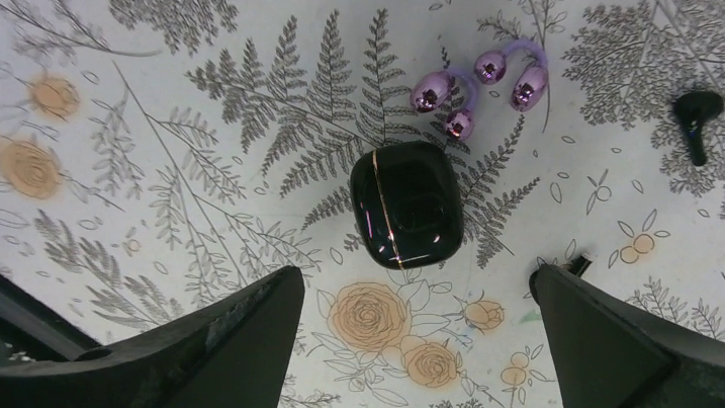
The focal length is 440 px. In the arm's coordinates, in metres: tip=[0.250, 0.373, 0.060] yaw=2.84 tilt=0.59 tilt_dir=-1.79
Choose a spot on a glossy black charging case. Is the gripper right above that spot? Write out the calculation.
Glossy black charging case: pixel (406, 206)
Spot straight below the gripper: (424, 243)
Gap right in the image ≈ -0.007 m
Gap up in the image ≈ 0.016 m
Image right, in the arm's axes = (cos(yaw), sin(yaw)) = (cos(2.84), sin(2.84)) = (-0.955, 0.297)
Image up, in the arm's axes = (-sin(yaw), cos(yaw)) = (-0.297, -0.955)
Move = gap right × image right + gap up × image up = -0.007 × (-0.955, 0.297) + 0.016 × (-0.297, -0.955) = (0.002, -0.017) m
Goal = tip + move = (0.250, 0.373) + (0.002, -0.017) = (0.252, 0.356) m
Length of the move = √(0.002² + (-0.017)²) = 0.017 m
Lined up (within 0.02 m)? 0.017 < 0.02, so yes
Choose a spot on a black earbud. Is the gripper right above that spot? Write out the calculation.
Black earbud: pixel (699, 106)
Spot straight below the gripper: (424, 243)
Gap right in the image ≈ 0.108 m
Gap up in the image ≈ 0.053 m
Image right, in the arm's axes = (cos(yaw), sin(yaw)) = (cos(2.84), sin(2.84)) = (-0.955, 0.297)
Image up, in the arm's axes = (-sin(yaw), cos(yaw)) = (-0.297, -0.955)
Move = gap right × image right + gap up × image up = 0.108 × (-0.955, 0.297) + 0.053 × (-0.297, -0.955) = (-0.119, -0.019) m
Goal = tip + move = (0.250, 0.373) + (-0.119, -0.019) = (0.131, 0.354) m
Length of the move = √((-0.119)² + (-0.019)²) = 0.121 m
Lined up (within 0.02 m)? 0.121 ≥ 0.02, so no
